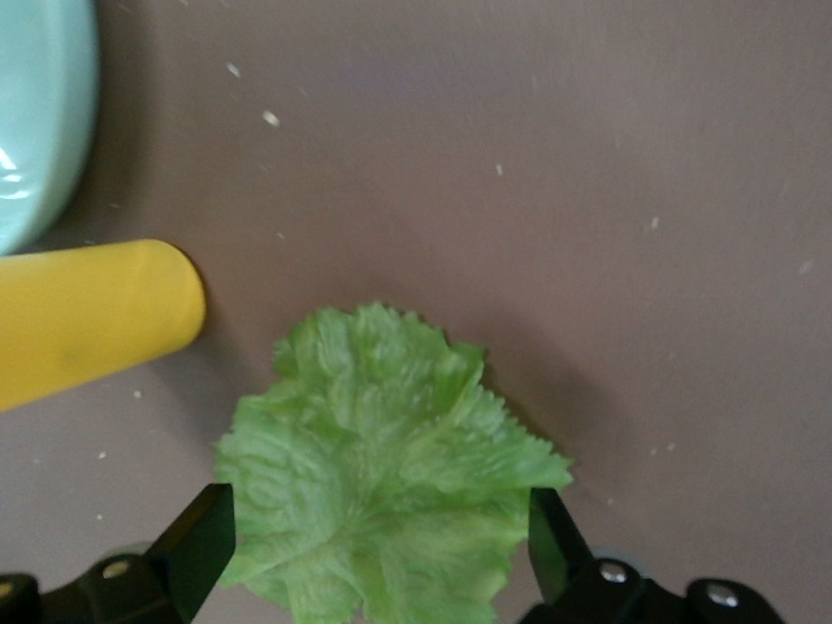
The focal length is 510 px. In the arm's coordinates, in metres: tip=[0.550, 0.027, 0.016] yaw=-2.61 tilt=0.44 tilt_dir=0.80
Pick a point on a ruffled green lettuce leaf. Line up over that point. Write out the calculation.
Ruffled green lettuce leaf: at (382, 480)
Going straight down, the gripper lands at: (394, 487)
Error right in the picture ≈ -0.005 m
Error up in the picture ≈ 0.002 m
Picture right, in the arm's axes = (cos(yaw), sin(yaw)) = (cos(-2.61), sin(-2.61)) = (-0.862, -0.507)
Picture up, in the arm's axes = (-sin(yaw), cos(yaw)) = (0.507, -0.862)
Move = error right · picture right + error up · picture up = -0.005 · (-0.862, -0.507) + 0.002 · (0.507, -0.862) = (0.005, 0.001) m
Goal = tip + move = (0.550, 0.027) + (0.005, 0.001) = (0.555, 0.028) m
Length of the move = √(0.005² + 0.001²) = 0.005 m
Lined up already (within 0.02 m)? 0.005 < 0.02, so yes
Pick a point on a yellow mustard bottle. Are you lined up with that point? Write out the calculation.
Yellow mustard bottle: at (90, 320)
Going straight down, the gripper lands at: (394, 487)
Error right in the picture ≈ -0.086 m
Error up in the picture ≈ 0.059 m
Picture right, in the arm's axes = (cos(yaw), sin(yaw)) = (cos(-2.61), sin(-2.61)) = (-0.862, -0.507)
Picture up, in the arm's axes = (-sin(yaw), cos(yaw)) = (0.507, -0.862)
Move = error right · picture right + error up · picture up = -0.086 · (-0.862, -0.507) + 0.059 · (0.507, -0.862) = (0.104, -0.007) m
Goal = tip + move = (0.550, 0.027) + (0.104, -0.007) = (0.654, 0.020) m
Length of the move = √(0.104² + (-0.007)²) = 0.104 m
Lined up (within 0.02 m)? 0.104 ≥ 0.02, so no
